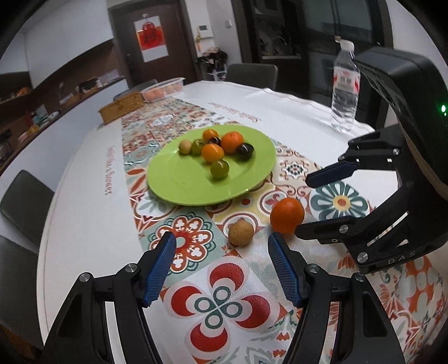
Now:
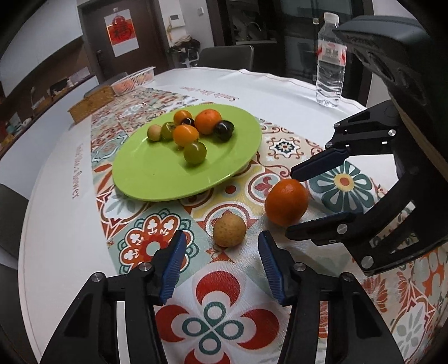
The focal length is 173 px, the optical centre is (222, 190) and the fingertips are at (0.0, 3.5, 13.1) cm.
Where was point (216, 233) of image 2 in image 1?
[230, 234]
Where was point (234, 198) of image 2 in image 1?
[248, 209]
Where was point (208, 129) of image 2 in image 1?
[231, 149]
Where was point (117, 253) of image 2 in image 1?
[147, 243]
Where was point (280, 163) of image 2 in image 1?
[289, 183]
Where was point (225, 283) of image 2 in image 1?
[233, 273]
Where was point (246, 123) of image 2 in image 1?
[264, 146]
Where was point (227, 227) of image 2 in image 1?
[239, 229]
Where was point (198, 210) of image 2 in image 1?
[219, 215]
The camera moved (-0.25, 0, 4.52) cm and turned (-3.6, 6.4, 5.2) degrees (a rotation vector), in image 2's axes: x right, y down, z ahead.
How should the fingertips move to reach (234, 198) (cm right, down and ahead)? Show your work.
Match in image 1: (248, 209)
Lens distortion: small
Corrected for the turn = (248, 209) rotated by (3.6, -6.4, -5.2) degrees = (230, 196)
Disparity in x = 230 - 234 = -4 px, too small to triangulate
Depth by eye: about 17.3 cm
Right of the camera = (x - centre x) * depth / focal length = (234 - 222) * 17.3 / 173 = 1.2 cm
Down from the camera = (y - centre y) * depth / focal length = (198 - 190) * 17.3 / 173 = 0.8 cm
Offset = (right, down, depth) - fingertips = (1.2, 0.8, 17.3) - (0.0, 3.5, 13.1) = (1.2, -2.7, 4.2) cm
Between the fingers? no
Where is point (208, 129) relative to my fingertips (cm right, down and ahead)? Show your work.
Match in image 1: (231, 149)
Lens distortion: small
Corrected for the turn = (231, 149) rotated by (3.6, -6.4, -5.2) degrees = (207, 137)
Disparity in y = 137 - 129 = 8 px, too small to triangulate
Depth by eye: about 22.8 cm
Right of the camera: about -1.9 cm
Down from the camera: about -8.4 cm
Offset = (right, down, depth) - fingertips = (-1.9, -8.4, 22.8) - (0.0, 3.5, 13.1) = (-1.9, -11.9, 9.7) cm
Between the fingers? no
